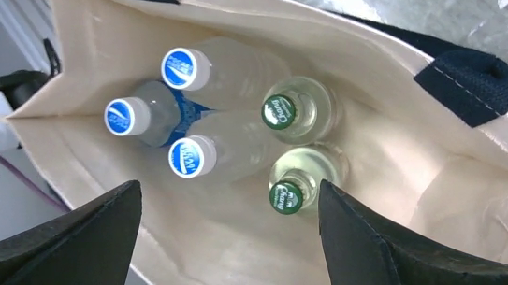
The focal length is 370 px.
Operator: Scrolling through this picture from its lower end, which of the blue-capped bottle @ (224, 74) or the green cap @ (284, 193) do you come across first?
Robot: The green cap.
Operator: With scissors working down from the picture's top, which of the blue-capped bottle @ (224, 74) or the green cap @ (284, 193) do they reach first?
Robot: The blue-capped bottle.
